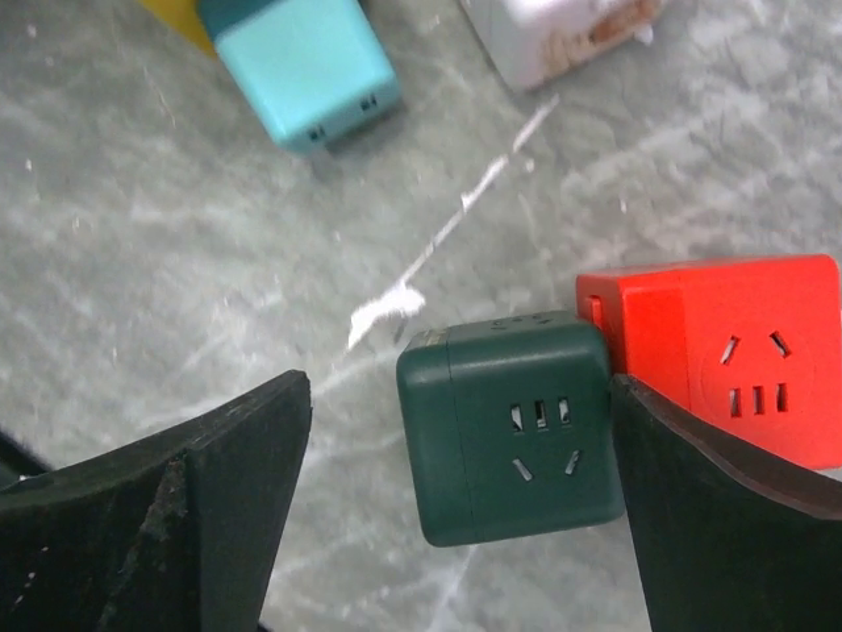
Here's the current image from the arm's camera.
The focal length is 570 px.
1. To move the red cube plug located at x=718, y=328 toward the frame edge it is already nearest, should the wrist yaw right or left?
left
2. If the arm must stay on the far side of the white cube located at x=541, y=36 from the red cube plug located at x=718, y=328, which side of the white cube located at x=541, y=36 should it be on, left or right?
left
3. Trimming the image from the bottom edge upward, which of the red cube plug located at x=718, y=328 or the white cube located at x=541, y=36 stays visible longer?
the white cube
